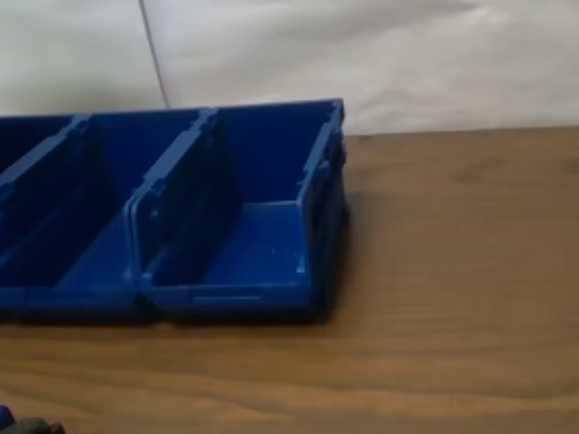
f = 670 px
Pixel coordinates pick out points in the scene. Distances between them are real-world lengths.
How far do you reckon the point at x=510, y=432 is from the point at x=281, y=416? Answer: approx. 11.1 cm
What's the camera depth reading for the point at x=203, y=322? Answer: approx. 41.1 cm
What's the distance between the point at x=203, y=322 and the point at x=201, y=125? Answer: approx. 13.7 cm
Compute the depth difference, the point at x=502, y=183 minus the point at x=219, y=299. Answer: approx. 12.2 cm
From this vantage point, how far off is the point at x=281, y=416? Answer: approx. 33.4 cm
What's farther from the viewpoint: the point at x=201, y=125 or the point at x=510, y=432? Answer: the point at x=201, y=125
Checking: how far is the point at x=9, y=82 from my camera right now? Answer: approx. 67.0 cm
